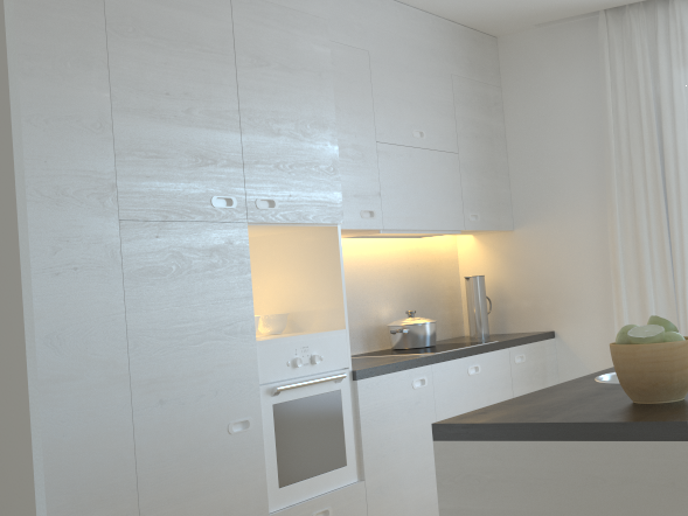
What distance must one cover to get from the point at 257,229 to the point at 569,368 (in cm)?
251

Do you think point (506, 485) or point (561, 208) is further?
point (561, 208)

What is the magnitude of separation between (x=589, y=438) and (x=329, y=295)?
221 centimetres

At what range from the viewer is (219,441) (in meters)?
3.55

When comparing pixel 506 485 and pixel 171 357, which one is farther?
pixel 171 357

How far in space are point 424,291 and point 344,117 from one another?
59.9 inches

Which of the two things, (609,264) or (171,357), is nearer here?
(171,357)

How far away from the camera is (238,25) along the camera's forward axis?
3.82 meters

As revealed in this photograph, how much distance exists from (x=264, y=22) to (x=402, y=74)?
132 centimetres

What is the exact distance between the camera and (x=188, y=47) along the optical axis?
359cm

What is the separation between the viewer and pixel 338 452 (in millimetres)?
4124

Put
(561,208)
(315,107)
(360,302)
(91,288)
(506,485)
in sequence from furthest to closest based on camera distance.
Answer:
(561,208)
(360,302)
(315,107)
(91,288)
(506,485)

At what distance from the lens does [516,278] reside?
236 inches

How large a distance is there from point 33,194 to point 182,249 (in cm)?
60

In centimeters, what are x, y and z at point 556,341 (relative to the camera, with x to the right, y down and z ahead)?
(122, 48, 586)

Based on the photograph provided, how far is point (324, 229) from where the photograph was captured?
4.29 metres

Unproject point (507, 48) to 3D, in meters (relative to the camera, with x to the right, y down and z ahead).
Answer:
(0.96, -1.24, 6.00)

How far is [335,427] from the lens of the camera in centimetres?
413

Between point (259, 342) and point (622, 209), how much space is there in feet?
8.53

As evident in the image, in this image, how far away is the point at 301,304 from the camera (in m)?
4.36

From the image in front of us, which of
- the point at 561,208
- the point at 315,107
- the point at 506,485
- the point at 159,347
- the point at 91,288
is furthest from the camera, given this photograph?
the point at 561,208

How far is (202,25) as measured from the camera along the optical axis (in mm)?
3659

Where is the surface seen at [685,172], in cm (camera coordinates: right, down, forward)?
(180, -45, 532)
